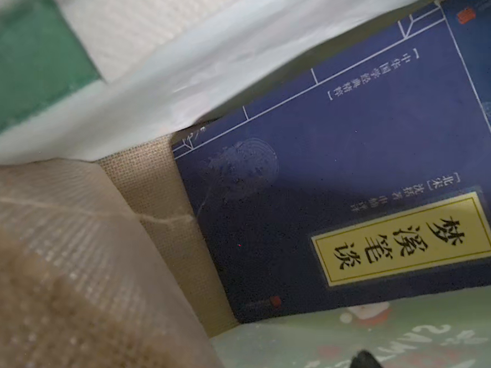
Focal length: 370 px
The navy book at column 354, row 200 lands on which side, right or left, if the image is flipped side-to-side? -> left
Which half of the photo could be discarded by mistake without losing the navy book, right or left? -> left
